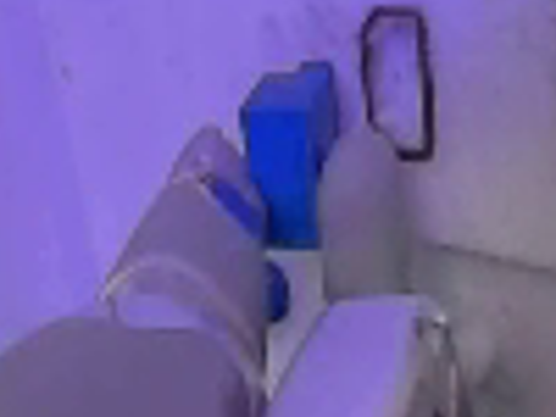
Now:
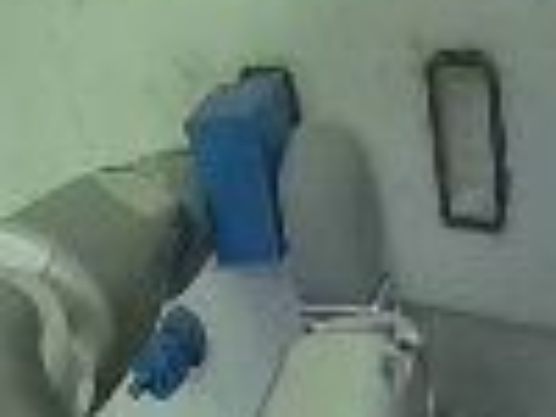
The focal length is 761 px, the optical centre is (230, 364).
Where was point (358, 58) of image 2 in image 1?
[497, 6]
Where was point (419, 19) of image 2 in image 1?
out of view
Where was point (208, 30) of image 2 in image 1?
out of view
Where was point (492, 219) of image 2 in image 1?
out of view
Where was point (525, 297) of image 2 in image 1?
out of view
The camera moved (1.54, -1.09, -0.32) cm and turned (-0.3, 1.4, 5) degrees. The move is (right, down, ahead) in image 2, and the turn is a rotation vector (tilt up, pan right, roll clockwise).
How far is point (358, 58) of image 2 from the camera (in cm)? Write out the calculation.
In image 1: (497, 6)
Lens distortion: too large to triangulate
Depth ~ 11.4 cm
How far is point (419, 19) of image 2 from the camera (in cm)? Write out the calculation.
In image 1: out of view, so can't triangulate
Depth ~ 10.5 cm
